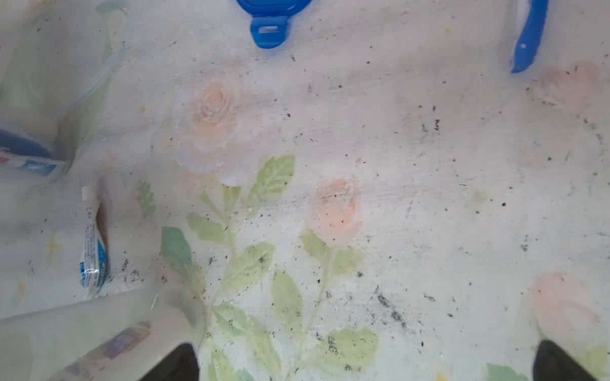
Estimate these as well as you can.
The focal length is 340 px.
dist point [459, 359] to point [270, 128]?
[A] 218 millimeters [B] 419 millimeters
[A] 218 millimeters
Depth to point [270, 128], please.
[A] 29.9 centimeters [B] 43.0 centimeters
[A] 29.9 centimeters
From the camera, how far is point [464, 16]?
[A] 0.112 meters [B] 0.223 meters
[B] 0.223 meters
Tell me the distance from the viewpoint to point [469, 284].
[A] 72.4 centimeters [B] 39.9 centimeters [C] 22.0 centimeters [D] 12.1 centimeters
[C] 22.0 centimeters
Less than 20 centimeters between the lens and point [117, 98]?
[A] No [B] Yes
[A] No
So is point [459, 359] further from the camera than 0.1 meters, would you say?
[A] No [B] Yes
[B] Yes
